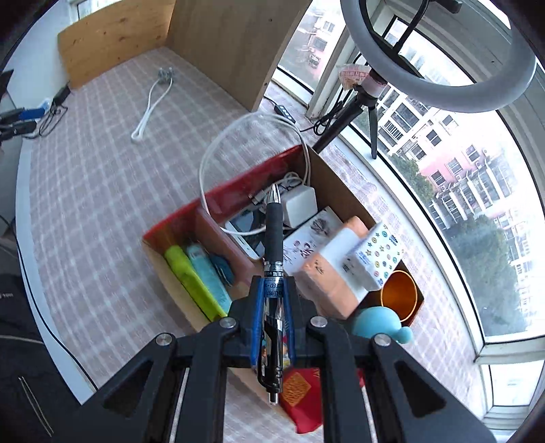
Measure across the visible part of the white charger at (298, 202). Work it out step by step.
Real size: about 5.5 cm
Opposite edges: (297, 186), (301, 224)
Size in pixels = sqrt((301 - 297)^2 + (224 - 186)^2) = 38 px
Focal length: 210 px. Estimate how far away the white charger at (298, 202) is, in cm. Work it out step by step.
Depth = focal length * real size / size in pixels = 210 * 5.5 / 38 = 30.4 cm
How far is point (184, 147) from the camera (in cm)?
34.1
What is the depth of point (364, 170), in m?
0.410
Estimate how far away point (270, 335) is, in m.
0.105
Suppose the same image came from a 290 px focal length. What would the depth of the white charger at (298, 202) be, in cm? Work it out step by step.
Depth = focal length * real size / size in pixels = 290 * 5.5 / 38 = 42.0 cm
